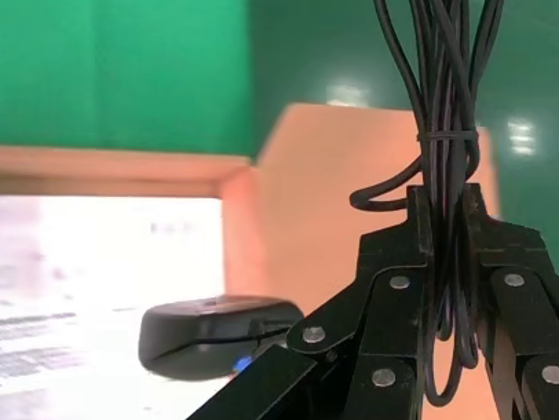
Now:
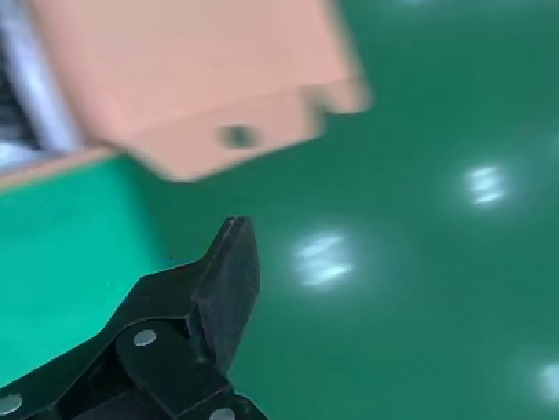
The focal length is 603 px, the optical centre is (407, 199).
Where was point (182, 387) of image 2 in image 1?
on the gripper
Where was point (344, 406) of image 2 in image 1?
out of view
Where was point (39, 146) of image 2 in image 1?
out of view
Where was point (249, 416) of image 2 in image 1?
on the gripper
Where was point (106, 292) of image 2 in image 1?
out of view
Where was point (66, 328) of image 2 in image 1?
out of view
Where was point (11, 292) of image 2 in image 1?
out of view
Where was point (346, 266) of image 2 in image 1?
out of view
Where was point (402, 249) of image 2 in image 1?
out of view
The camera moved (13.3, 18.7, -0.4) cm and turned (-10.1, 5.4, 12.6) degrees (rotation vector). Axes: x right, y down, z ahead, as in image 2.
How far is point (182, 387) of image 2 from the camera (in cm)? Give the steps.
In image 1: it moves with the camera, so can't triangulate
Depth ≈ 8.8 cm
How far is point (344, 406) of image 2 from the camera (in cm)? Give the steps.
In image 1: out of view, so can't triangulate
Depth ≈ 58.6 cm
